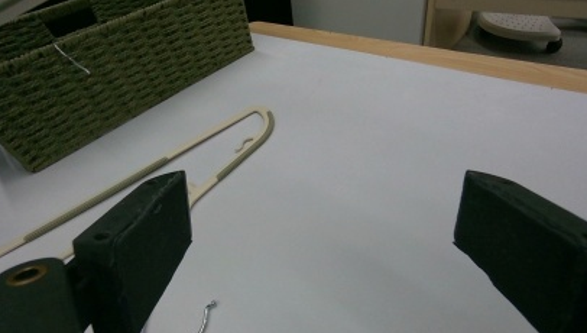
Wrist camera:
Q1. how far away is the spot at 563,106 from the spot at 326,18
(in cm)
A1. 151.8 centimeters

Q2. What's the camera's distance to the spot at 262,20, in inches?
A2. 56.6 inches

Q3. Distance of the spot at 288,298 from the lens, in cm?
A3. 21.6 centimeters

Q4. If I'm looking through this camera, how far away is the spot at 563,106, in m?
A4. 0.312 meters

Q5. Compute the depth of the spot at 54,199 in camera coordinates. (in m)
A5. 0.337 meters

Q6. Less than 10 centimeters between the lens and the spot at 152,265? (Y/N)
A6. Y

